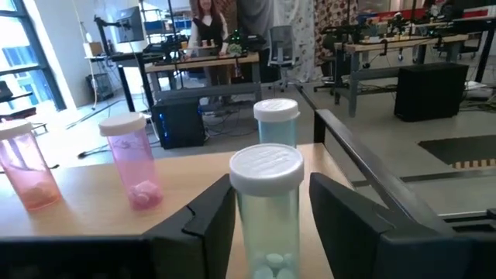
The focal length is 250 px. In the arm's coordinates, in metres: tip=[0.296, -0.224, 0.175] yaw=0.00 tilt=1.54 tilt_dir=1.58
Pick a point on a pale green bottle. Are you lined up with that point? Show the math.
Pale green bottle: at (266, 186)
Going straight down, the gripper lands at: (277, 182)
Offset right in the picture ≈ -0.004 m
Offset up in the picture ≈ -0.022 m
Picture right, in the arm's axes = (cos(yaw), sin(yaw)) = (cos(0.00), sin(0.00)) = (1.000, 0.000)
Picture up, in the arm's axes = (-sin(yaw), cos(yaw)) = (0.000, 1.000)
Move = offset right × picture right + offset up × picture up = -0.004 × (1.000, 0.000) + (-0.022) × (0.000, 1.000) = (-0.004, -0.022) m
New position = tip + move = (0.296, -0.224) + (-0.004, -0.022) = (0.292, -0.246) m
Length of the move = √((-0.004)² + (-0.022)²) = 0.022 m
Lined up (within 0.02 m)? 0.022 ≥ 0.02, so no
